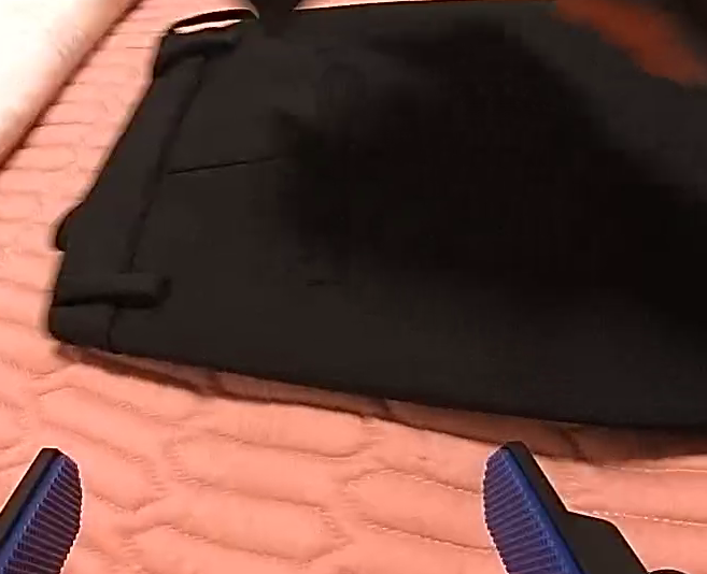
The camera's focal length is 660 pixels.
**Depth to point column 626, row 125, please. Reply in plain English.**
23.8 cm.

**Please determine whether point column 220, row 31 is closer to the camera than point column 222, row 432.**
nope

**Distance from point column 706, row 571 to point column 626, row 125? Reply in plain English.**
Best guess: 16.2 cm.

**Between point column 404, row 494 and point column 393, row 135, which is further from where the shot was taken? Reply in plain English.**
The farther one is point column 393, row 135.

